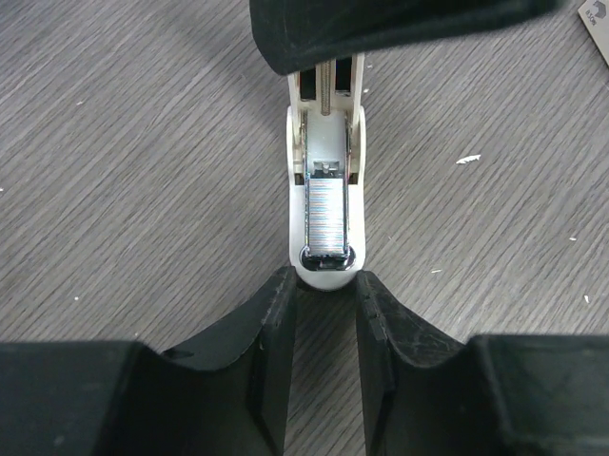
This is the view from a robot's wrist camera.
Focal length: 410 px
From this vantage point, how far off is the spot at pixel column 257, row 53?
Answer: ~17.4cm.
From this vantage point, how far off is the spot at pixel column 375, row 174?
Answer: ~16.1cm.
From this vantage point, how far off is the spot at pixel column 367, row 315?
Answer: ~10.0cm.
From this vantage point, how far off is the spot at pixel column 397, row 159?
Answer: ~16.3cm.
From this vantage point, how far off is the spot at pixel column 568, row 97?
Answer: ~16.8cm.
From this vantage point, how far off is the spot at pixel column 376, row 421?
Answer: ~8.3cm.
